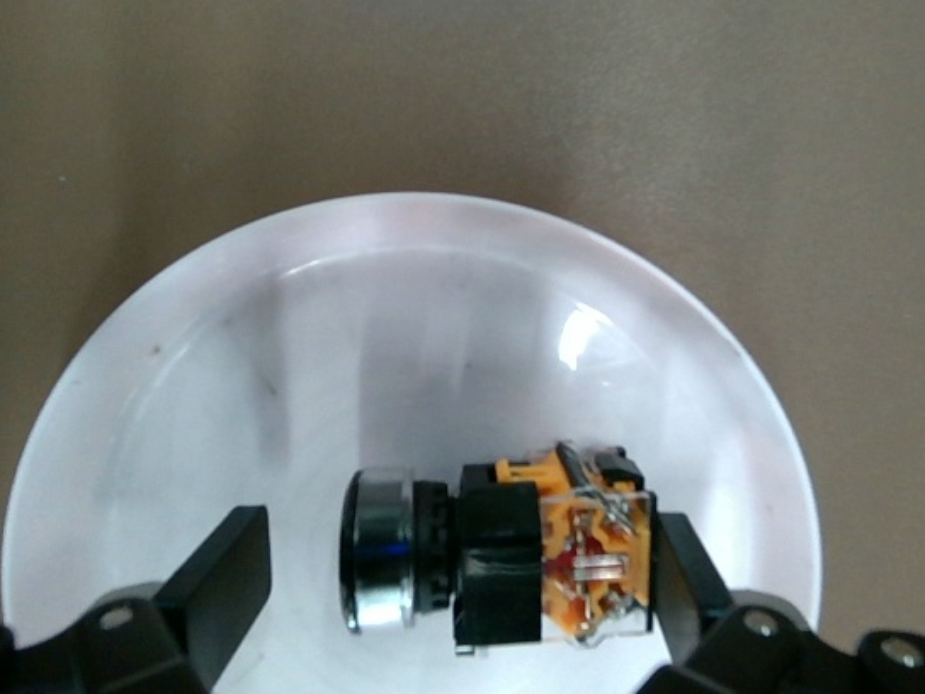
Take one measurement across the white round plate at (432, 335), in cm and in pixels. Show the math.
Real span ≈ 17.0 cm
Opposite edges: (28, 443), (796, 443)
Apparent span = 796 - 28 = 768 px
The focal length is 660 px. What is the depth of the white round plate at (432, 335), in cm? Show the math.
Depth = focal length · real span / apparent span = 660 · 17.0 / 768 = 14.6 cm
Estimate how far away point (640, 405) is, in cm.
15.9
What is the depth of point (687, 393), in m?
0.157
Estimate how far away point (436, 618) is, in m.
0.166
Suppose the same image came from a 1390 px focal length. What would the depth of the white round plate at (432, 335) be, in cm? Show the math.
Depth = focal length · real span / apparent span = 1390 · 17.0 / 768 = 30.8 cm
